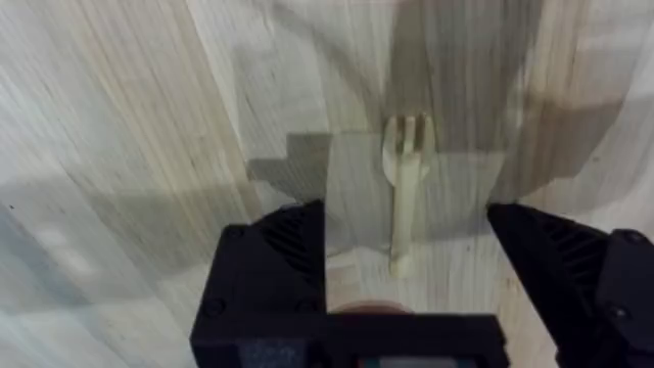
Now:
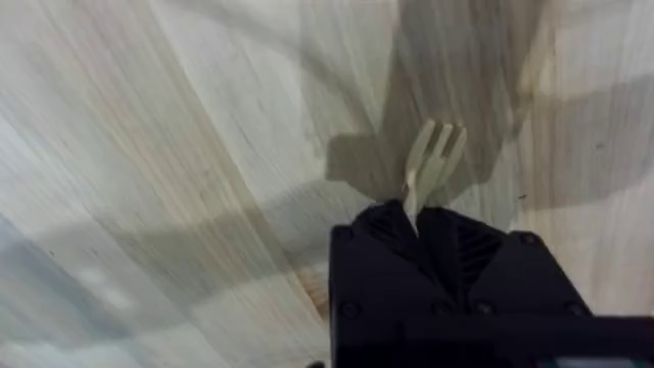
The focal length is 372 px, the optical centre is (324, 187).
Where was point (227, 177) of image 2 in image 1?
[223, 146]
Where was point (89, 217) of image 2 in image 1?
[62, 172]
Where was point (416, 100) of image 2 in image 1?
[433, 90]
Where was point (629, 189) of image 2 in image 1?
[613, 204]
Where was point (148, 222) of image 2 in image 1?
[129, 185]
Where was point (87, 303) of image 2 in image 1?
[46, 266]
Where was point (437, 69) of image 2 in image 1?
[460, 60]
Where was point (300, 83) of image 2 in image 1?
[319, 55]
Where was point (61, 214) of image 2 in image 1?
[30, 165]
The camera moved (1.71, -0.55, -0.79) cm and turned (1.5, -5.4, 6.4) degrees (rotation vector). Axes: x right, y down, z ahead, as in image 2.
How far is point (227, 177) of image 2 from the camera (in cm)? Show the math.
In image 1: (223, 146)
Lens distortion: small
Corrected for the turn = (223, 146) rotated by (-1.5, 5.4, -6.4) degrees = (257, 166)
Disparity in x = 257 - 227 = 30 px
Pixels from centre = 257 - 324 = -67 px
Depth = (focal length × move right - pixels from centre × move ahead) / disparity = (372 × 1.71 - (-67) × (-0.79)) / 30 = (636.12 - 52.93) / 30 = 583.19 / 30 = 19.4 cm
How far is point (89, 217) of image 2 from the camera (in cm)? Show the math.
In image 1: (62, 172)
Lens distortion: small
Corrected for the turn = (62, 172) rotated by (-1.5, 5.4, -6.4) degrees = (112, 208)
Disparity in x = 112 - 89 = 23 px
Pixels from centre = 112 - 324 = -212 px
Depth = (focal length × move right - pixels from centre × move ahead) / disparity = (372 × 1.71 - (-212) × (-0.79)) / 23 = (636.12 - 167.48) / 23 = 468.64 / 23 = 20.4 cm
